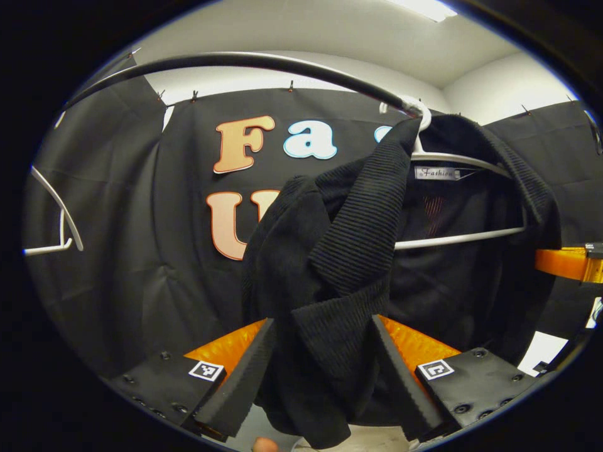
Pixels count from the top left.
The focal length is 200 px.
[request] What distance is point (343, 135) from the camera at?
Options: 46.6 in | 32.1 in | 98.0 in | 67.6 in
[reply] 32.1 in
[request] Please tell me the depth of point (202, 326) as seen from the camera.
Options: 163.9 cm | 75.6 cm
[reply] 75.6 cm
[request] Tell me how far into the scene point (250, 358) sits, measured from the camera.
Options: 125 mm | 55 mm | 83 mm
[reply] 83 mm
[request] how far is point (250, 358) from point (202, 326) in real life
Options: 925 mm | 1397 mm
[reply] 925 mm
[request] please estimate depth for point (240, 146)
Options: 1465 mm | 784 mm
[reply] 784 mm
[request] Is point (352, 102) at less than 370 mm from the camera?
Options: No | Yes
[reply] No
